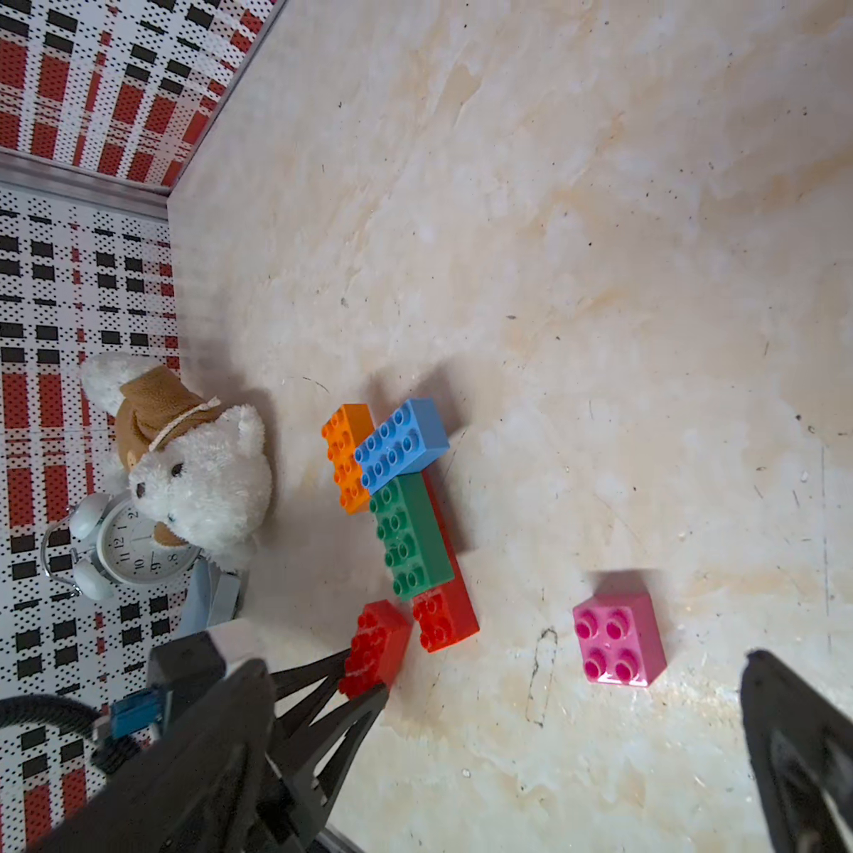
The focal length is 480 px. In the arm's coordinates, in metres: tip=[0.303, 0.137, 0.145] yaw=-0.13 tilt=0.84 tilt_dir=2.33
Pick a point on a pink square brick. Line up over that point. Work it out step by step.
Pink square brick: pixel (613, 620)
Spot straight below the gripper: (720, 557)
Offset right in the image ≈ -0.038 m
Offset up in the image ≈ -0.028 m
Image right, in the arm's axes = (cos(yaw), sin(yaw)) = (cos(-0.13), sin(-0.13)) = (0.992, -0.130)
Image up, in the arm's axes = (-sin(yaw), cos(yaw)) = (0.130, 0.992)
Move = offset right × image right + offset up × image up = -0.038 × (0.992, -0.130) + (-0.028) × (0.130, 0.992) = (-0.041, -0.023) m
New position = tip + move = (0.303, 0.137) + (-0.041, -0.023) = (0.262, 0.114) m
Length of the move = √((-0.041)² + (-0.023)²) = 0.047 m
Already lined up (within 0.02 m)? 0.047 ≥ 0.02, so no
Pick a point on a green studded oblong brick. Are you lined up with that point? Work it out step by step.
Green studded oblong brick: pixel (400, 505)
Spot straight below the gripper: (720, 557)
Offset right in the image ≈ -0.170 m
Offset up in the image ≈ 0.007 m
Image right, in the arm's axes = (cos(yaw), sin(yaw)) = (cos(-0.13), sin(-0.13)) = (0.992, -0.130)
Image up, in the arm's axes = (-sin(yaw), cos(yaw)) = (0.130, 0.992)
Move = offset right × image right + offset up × image up = -0.170 × (0.992, -0.130) + 0.007 × (0.130, 0.992) = (-0.168, 0.029) m
New position = tip + move = (0.303, 0.137) + (-0.168, 0.029) = (0.135, 0.166) m
Length of the move = √((-0.168)² + 0.029²) = 0.170 m
Lined up (within 0.02 m)? 0.170 ≥ 0.02, so no
